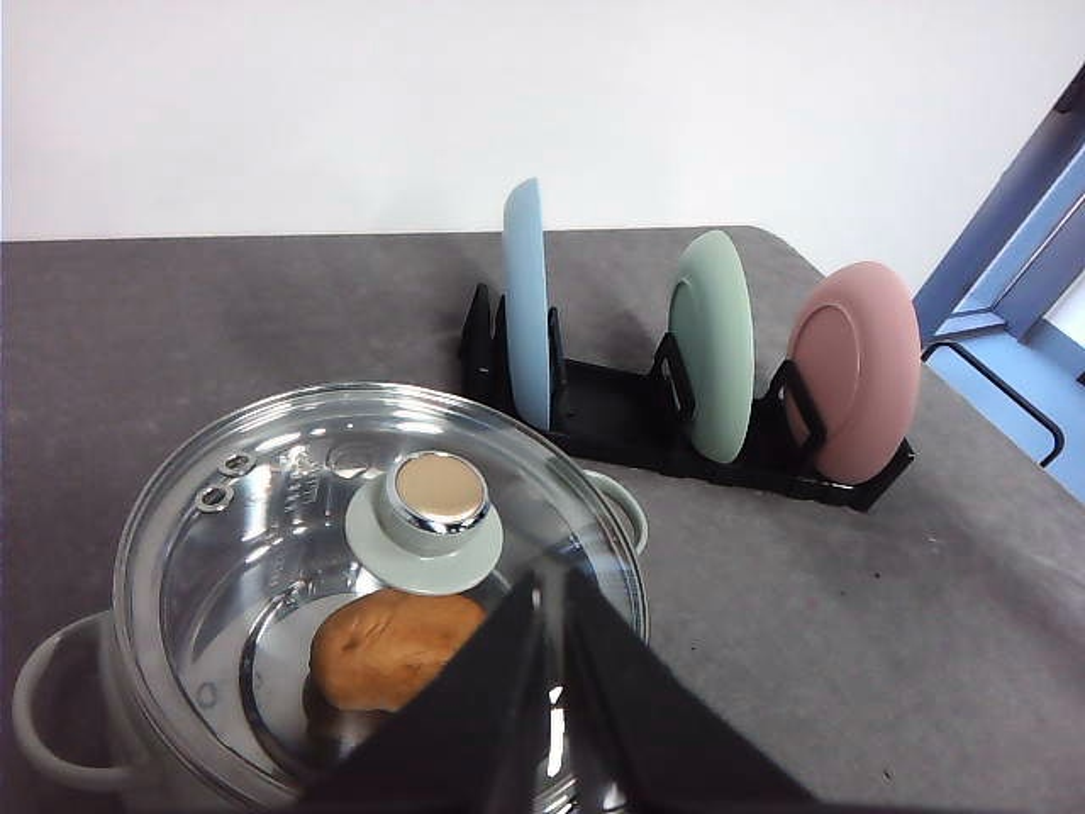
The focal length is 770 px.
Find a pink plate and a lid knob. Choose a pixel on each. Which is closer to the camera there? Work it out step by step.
Pink plate: pixel (853, 365), depth ≈ 64.3 cm
Lid knob: pixel (439, 509), depth ≈ 32.4 cm
Depths: 32.4 < 64.3
Closer: lid knob
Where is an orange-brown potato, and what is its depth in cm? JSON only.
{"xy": [394, 652], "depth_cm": 37.9}
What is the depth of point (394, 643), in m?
0.381
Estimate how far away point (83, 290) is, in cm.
62.1
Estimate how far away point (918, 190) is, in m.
1.323
